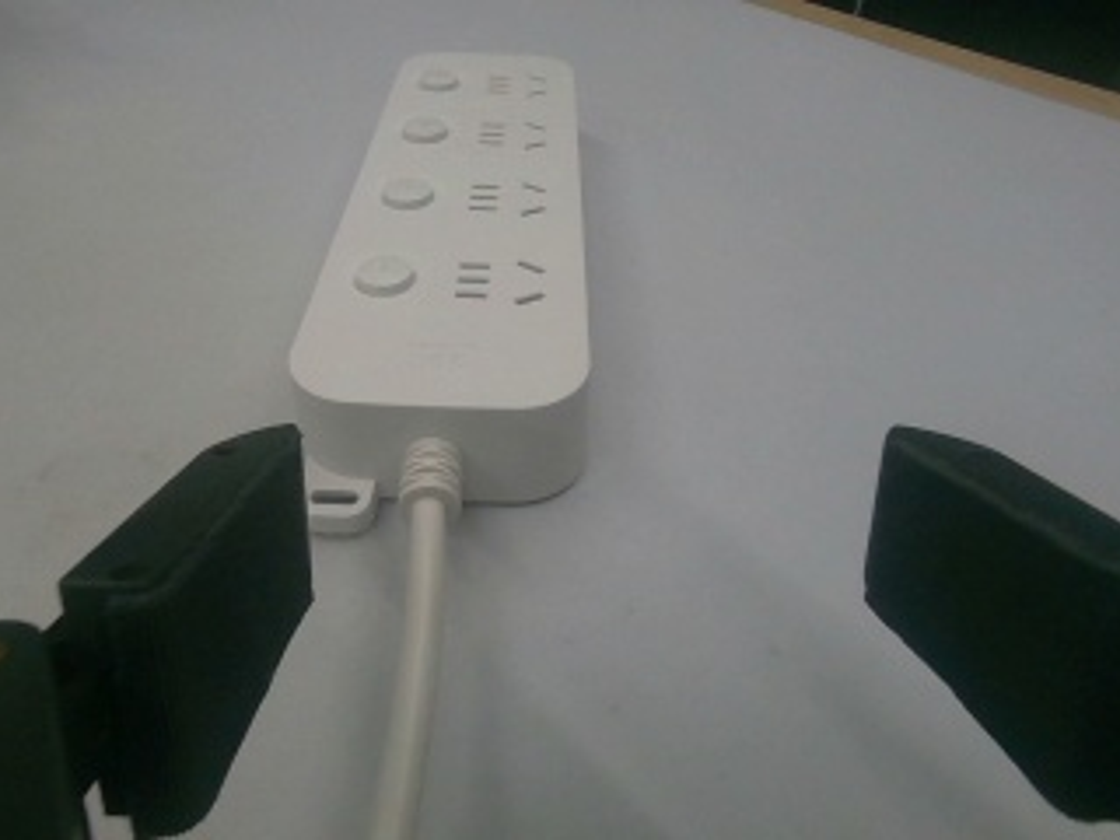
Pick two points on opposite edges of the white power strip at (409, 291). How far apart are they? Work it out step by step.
Actual size ≈ 6.6 cm
Opposite edges: (312, 297), (581, 281)
Size in the image = √((581 − 312)² + (297 − 281)²) = 269 px
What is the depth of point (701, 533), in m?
0.176
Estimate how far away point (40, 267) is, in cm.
24.5
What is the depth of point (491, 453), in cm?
16.5
